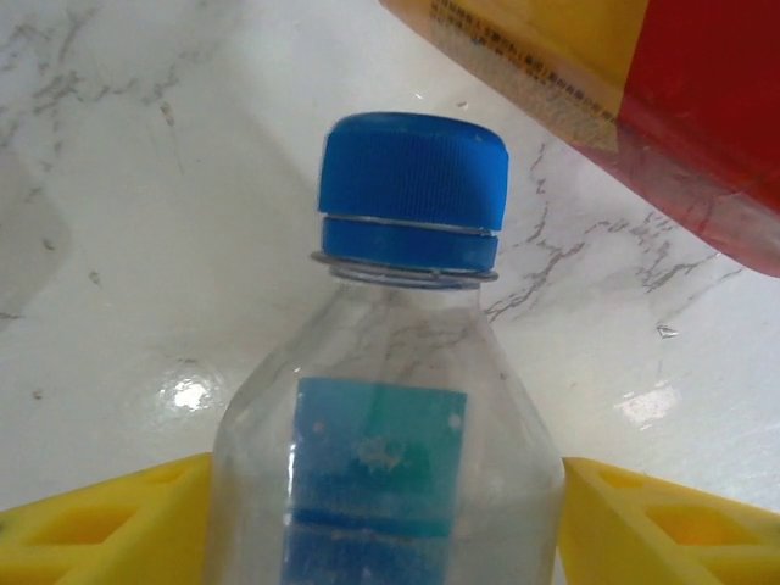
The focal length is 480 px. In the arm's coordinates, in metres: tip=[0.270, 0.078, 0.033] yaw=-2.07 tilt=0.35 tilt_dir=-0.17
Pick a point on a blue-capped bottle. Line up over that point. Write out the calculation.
Blue-capped bottle: at (385, 456)
Spot straight below the gripper: (392, 481)
Error right in the picture ≈ 0.003 m
Error up in the picture ≈ 0.016 m
Picture right, in the arm's axes = (cos(yaw), sin(yaw)) = (cos(-2.07), sin(-2.07)) = (-0.479, -0.878)
Picture up, in the arm's axes = (-sin(yaw), cos(yaw)) = (0.878, -0.479)
Move = error right * picture right + error up * picture up = 0.003 * (-0.479, -0.878) + 0.016 * (0.878, -0.479) = (0.013, -0.010) m
Goal = tip + move = (0.270, 0.078) + (0.013, -0.010) = (0.283, 0.068) m
Distance to move = sqrt(0.013^2 + (-0.010)^2) = 0.016 m
Lined up already (within 0.02 m)? 0.016 < 0.02, so yes
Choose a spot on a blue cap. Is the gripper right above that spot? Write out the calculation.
Blue cap: at (412, 183)
Spot straight below the gripper: (392, 481)
Error right in the picture ≈ 0.005 m
Error up in the picture ≈ 0.055 m
Picture right, in the arm's axes = (cos(yaw), sin(yaw)) = (cos(-2.07), sin(-2.07)) = (-0.479, -0.878)
Picture up, in the arm's axes = (-sin(yaw), cos(yaw)) = (0.878, -0.479)
Move = error right * picture right + error up * picture up = 0.005 * (-0.479, -0.878) + 0.055 * (0.878, -0.479) = (0.046, -0.031) m
Goal = tip + move = (0.270, 0.078) + (0.046, -0.031) = (0.316, 0.047) m
Distance to move = sqrt(0.046^2 + (-0.031)^2) = 0.055 m
Lined up (within 0.02 m)? 0.055 >= 0.02, so no
